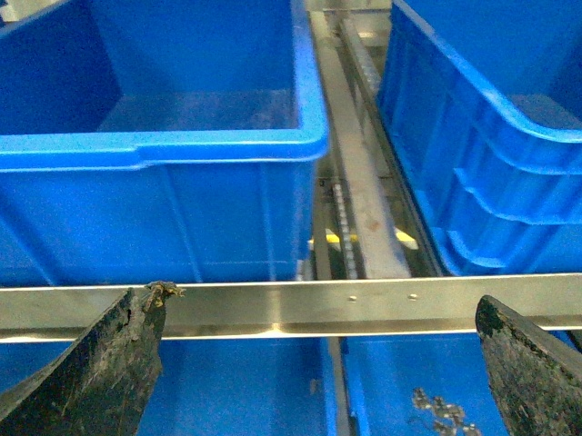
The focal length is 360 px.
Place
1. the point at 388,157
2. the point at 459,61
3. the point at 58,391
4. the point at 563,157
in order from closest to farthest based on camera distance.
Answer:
the point at 58,391, the point at 563,157, the point at 459,61, the point at 388,157

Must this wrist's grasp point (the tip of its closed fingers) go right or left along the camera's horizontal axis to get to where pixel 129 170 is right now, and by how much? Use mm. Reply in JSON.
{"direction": "left", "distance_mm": 111}

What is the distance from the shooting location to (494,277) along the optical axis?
0.300 meters

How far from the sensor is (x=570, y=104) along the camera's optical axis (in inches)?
22.26

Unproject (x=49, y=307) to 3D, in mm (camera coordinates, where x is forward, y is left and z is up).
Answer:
(309, 207, -73)

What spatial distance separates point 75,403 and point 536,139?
0.277 m

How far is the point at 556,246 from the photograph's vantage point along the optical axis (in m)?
0.302

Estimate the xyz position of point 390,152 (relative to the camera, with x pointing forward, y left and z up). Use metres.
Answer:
(0.492, -0.136, 0.095)

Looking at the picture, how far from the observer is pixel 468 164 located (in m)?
0.316

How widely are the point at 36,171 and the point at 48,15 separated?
37.3 cm

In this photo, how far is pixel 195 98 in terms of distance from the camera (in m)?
0.631

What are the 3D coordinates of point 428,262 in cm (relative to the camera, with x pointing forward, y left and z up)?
(35.1, -13.4, -3.9)

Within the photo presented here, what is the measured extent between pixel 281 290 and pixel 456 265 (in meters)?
0.168

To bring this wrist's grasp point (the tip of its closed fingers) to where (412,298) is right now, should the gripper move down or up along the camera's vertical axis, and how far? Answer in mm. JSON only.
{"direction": "down", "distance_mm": 44}

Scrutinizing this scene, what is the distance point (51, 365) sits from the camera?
7.0 centimetres

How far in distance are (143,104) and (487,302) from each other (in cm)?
64.8

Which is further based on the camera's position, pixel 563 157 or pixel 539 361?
pixel 563 157

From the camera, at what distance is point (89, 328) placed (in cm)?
8.0

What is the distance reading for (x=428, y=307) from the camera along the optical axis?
32.1 cm

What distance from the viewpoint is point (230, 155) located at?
0.726 ft

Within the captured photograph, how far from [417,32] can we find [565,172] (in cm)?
25.8

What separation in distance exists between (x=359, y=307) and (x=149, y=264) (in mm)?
185

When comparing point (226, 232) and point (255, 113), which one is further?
point (255, 113)

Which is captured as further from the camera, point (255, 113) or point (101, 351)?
point (255, 113)

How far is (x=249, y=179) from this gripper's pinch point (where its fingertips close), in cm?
15.7

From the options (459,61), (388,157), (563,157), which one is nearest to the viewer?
(563,157)

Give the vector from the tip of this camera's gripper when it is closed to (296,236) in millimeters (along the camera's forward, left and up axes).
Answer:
(189, 3, 11)
